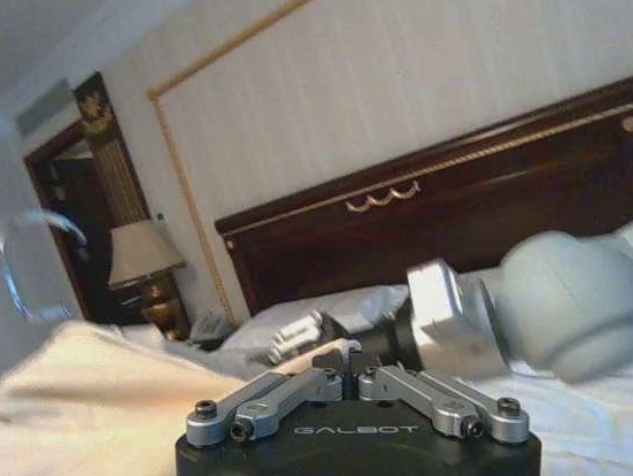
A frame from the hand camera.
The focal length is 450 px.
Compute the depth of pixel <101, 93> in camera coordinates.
9.1 ft

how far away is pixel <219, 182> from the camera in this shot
8.2 ft

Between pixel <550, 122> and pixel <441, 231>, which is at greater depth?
pixel <441, 231>

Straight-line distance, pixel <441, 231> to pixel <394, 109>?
1.8 ft

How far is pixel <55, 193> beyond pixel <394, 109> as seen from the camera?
5.1 ft

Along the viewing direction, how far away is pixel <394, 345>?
1.1 ft

